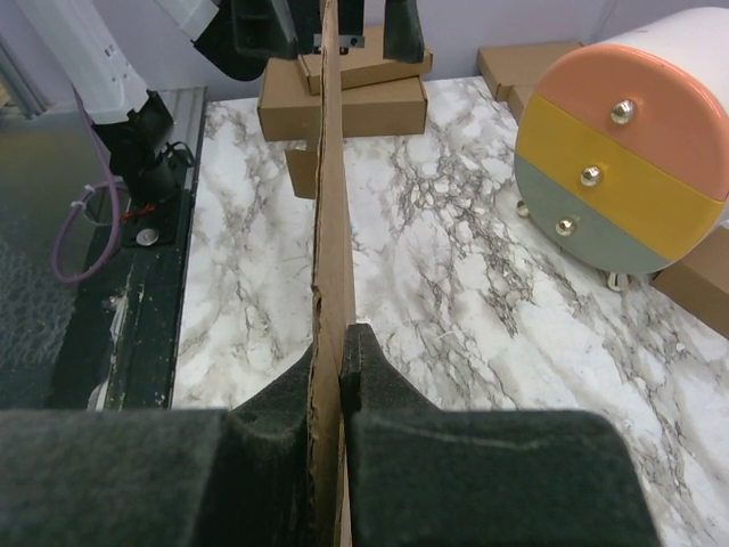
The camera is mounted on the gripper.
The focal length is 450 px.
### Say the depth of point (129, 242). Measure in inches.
About 23.5 inches

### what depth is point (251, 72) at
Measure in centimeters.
About 45.0 centimeters

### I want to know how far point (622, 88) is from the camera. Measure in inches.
About 16.1 inches

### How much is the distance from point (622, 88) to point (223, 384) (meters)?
About 0.489 meters

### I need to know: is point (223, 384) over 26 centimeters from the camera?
Yep

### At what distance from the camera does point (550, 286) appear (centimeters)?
About 54.9 centimeters

